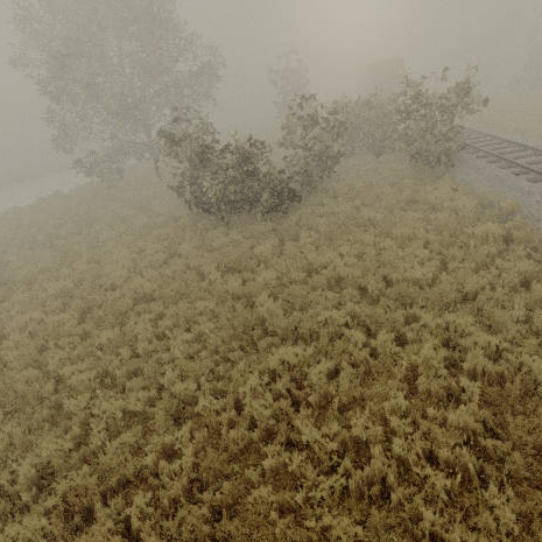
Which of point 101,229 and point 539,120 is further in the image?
point 539,120

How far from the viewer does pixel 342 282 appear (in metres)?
9.14

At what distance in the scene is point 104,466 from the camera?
228 inches

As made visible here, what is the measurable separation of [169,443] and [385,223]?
8.43 metres

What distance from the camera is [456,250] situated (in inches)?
350

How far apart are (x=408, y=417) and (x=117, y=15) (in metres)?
25.8

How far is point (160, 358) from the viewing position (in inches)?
330

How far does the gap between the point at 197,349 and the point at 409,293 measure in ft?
15.5

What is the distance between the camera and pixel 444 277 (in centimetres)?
820

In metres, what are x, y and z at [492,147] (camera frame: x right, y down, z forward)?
(10.15, -5.67, 15.87)

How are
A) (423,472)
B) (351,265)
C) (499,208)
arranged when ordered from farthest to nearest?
(499,208) > (351,265) > (423,472)

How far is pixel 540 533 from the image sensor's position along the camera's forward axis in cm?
403

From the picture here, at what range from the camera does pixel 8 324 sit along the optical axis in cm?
1026

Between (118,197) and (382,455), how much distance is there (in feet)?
73.8

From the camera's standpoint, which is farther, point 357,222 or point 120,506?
point 357,222

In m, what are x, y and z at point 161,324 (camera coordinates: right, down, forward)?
(-2.58, 1.24, 9.34)

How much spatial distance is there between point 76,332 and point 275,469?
259 inches

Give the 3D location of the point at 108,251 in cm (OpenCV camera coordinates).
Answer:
(-638, -87, 1545)

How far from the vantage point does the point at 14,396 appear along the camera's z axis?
7.66 metres

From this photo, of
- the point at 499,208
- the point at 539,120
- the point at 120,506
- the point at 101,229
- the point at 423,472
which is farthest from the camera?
the point at 539,120

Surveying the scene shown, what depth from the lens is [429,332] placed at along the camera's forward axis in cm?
701

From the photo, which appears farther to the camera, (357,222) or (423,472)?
(357,222)

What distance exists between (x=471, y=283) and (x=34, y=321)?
10.9m
